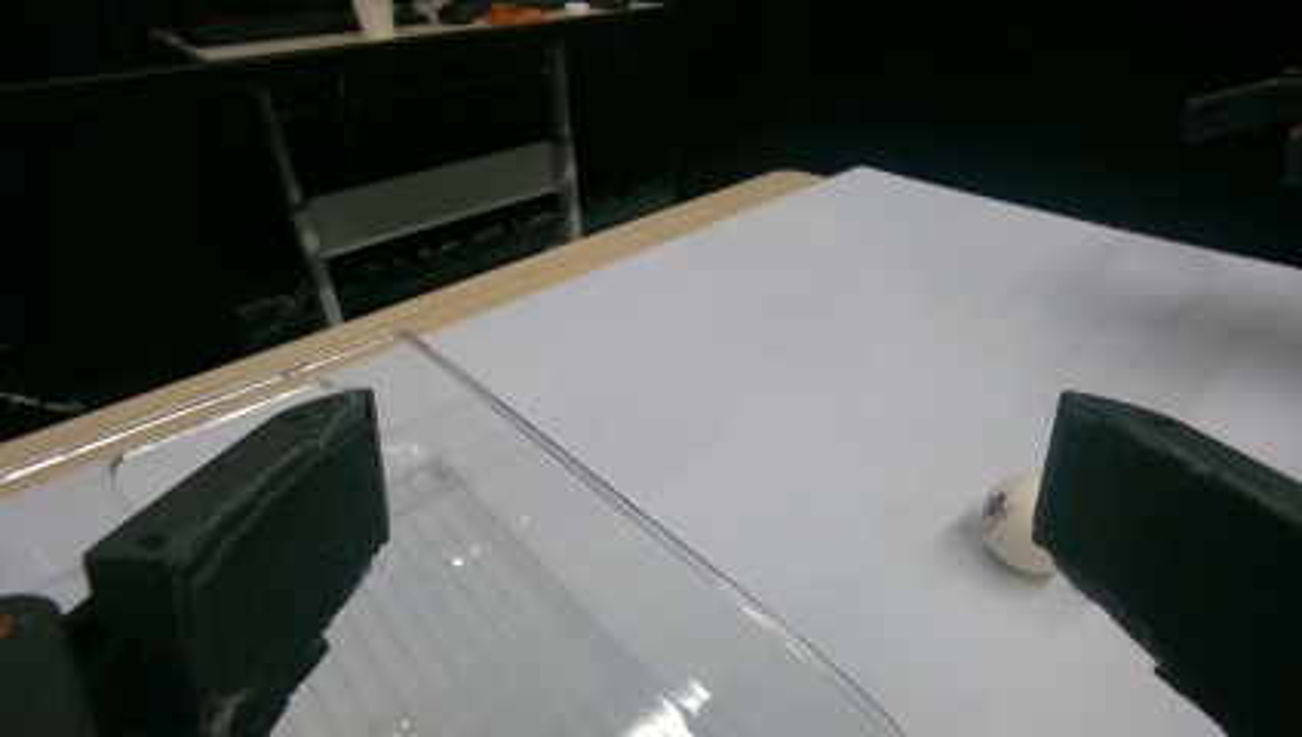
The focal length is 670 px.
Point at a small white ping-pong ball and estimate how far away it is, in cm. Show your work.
Position in the image: (1011, 499)
Endpoints: (1007, 479), (1023, 573)
Size in the image = √((1023 - 1007)² + (573 - 479)²) = 95 px
Physical size ≈ 3.7 cm
Distance from the camera = focal length × physical size / size in the image = 670 × 3.7 / 95 = 26.1 cm
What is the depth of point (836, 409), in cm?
37.6
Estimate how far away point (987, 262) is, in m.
0.53
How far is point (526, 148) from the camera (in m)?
2.06
